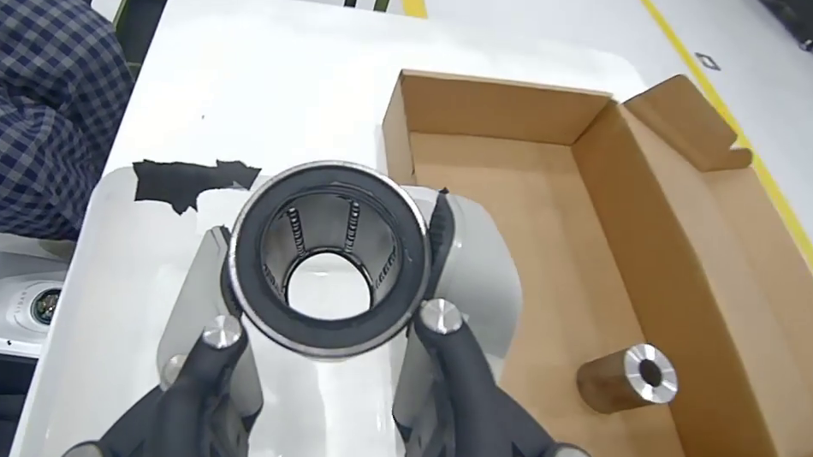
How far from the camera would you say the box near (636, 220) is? 0.345 m.
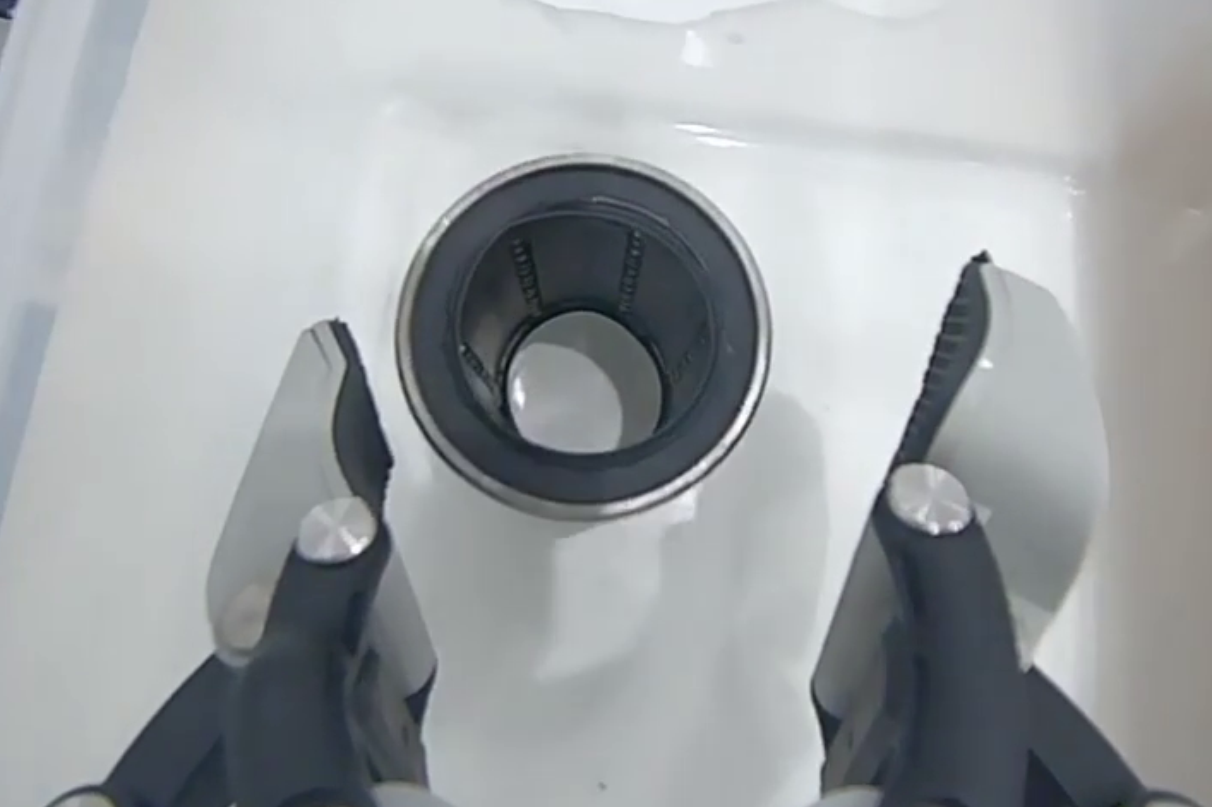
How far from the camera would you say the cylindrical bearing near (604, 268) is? 0.138 m.
